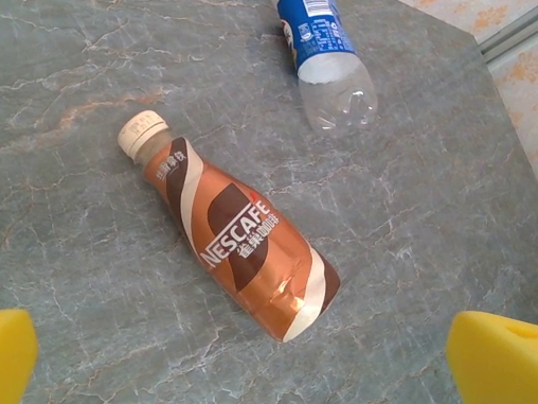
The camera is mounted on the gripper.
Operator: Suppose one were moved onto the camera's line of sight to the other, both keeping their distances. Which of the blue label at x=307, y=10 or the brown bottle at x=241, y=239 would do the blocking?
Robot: The brown bottle
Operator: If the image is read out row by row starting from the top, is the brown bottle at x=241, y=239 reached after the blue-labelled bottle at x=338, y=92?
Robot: Yes
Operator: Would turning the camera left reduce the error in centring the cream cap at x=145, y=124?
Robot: Yes
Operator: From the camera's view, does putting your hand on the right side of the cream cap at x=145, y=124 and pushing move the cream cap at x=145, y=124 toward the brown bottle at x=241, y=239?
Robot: No
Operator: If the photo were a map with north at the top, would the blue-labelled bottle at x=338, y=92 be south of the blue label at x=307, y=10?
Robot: Yes
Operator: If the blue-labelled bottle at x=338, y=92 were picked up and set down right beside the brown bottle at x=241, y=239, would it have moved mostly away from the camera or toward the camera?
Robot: Toward the camera
